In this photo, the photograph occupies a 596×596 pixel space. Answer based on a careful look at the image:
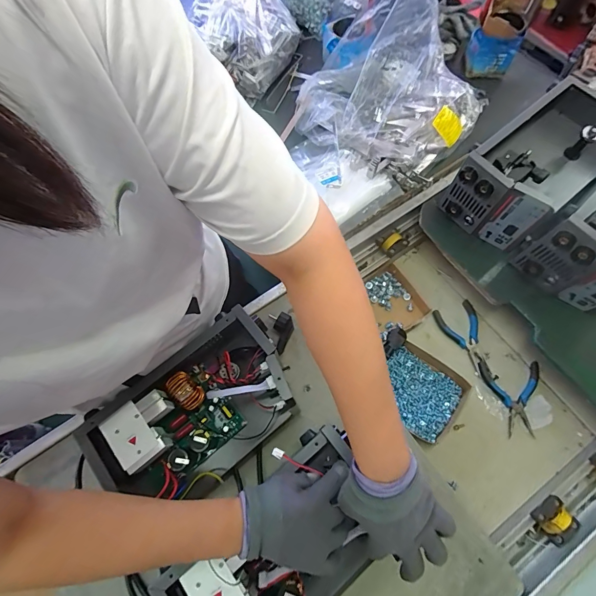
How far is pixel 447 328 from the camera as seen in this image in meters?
0.736

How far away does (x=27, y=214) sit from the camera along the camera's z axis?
0.179 m

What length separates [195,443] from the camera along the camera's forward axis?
478mm

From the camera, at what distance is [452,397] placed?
2.233ft

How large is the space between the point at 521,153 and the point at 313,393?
0.584m

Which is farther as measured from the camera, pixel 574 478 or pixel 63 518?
pixel 574 478

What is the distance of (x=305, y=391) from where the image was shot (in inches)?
24.98

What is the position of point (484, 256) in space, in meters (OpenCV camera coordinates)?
(0.374, -0.083, 0.703)

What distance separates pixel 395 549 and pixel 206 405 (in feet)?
1.034

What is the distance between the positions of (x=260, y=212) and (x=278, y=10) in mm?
905

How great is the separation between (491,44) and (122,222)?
38.12 inches

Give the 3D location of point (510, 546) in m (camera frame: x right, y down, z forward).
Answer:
(0.354, 0.413, 0.582)

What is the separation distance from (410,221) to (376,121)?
0.242m

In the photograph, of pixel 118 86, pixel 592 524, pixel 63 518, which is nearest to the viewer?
pixel 118 86

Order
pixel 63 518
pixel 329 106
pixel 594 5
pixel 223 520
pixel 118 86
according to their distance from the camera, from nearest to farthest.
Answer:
pixel 118 86 < pixel 63 518 < pixel 223 520 < pixel 329 106 < pixel 594 5

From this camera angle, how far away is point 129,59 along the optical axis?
0.182m

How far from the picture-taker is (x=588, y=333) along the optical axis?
639 millimetres

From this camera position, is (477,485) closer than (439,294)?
Yes

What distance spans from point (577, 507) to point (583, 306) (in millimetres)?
348

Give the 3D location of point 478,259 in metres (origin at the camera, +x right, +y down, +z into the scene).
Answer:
(0.359, -0.076, 0.698)

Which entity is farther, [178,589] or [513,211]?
[513,211]

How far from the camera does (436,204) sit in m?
0.755

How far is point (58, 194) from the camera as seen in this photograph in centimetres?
18.0
